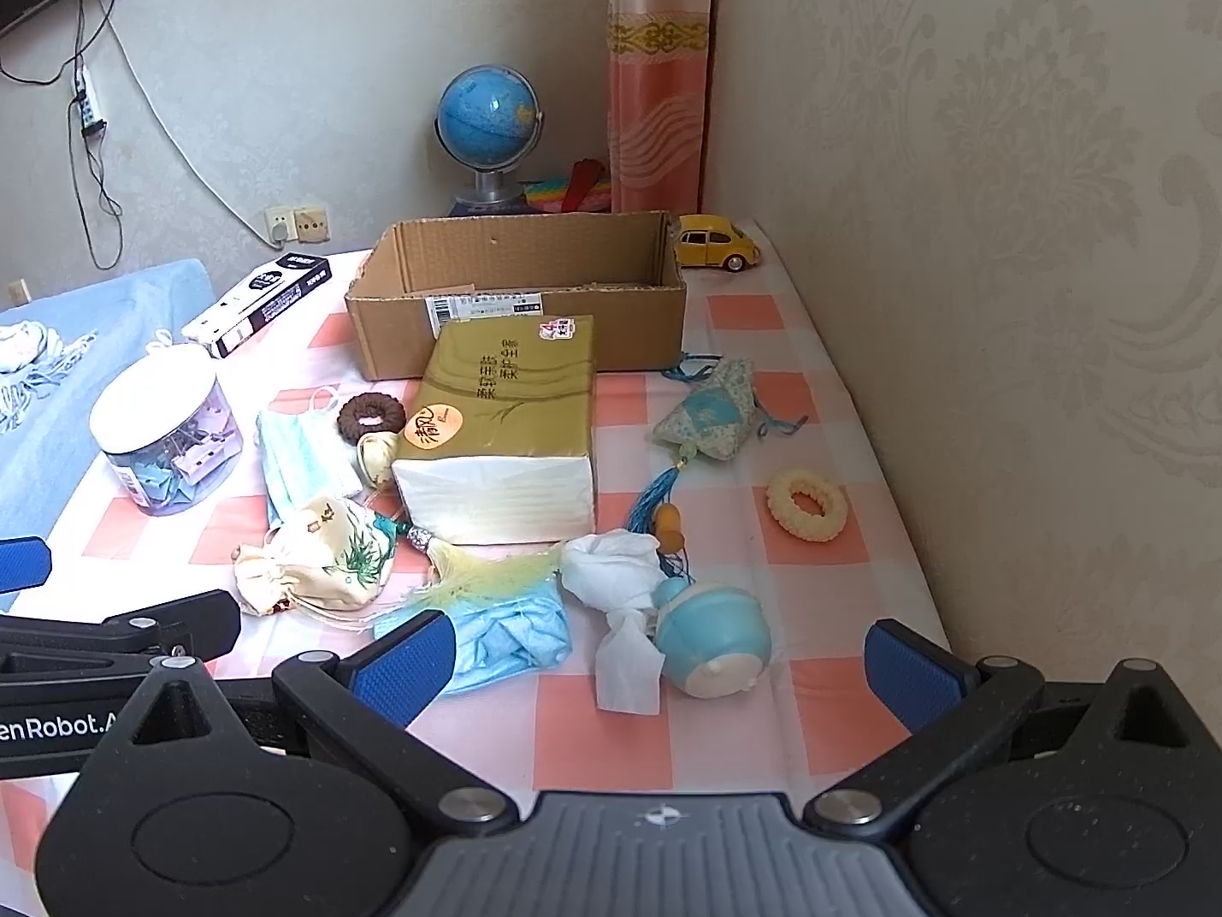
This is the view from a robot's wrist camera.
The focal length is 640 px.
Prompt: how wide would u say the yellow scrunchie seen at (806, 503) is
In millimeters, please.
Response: around 48 millimeters

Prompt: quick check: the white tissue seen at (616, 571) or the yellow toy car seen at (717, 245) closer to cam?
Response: the white tissue

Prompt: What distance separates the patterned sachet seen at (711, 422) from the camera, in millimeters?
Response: around 361 millimeters

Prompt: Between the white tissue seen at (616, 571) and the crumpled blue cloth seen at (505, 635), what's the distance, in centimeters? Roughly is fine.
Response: around 5 centimeters

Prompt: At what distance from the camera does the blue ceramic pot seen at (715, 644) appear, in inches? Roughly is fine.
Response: around 9 inches

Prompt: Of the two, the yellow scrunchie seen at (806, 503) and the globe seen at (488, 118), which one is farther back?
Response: the globe

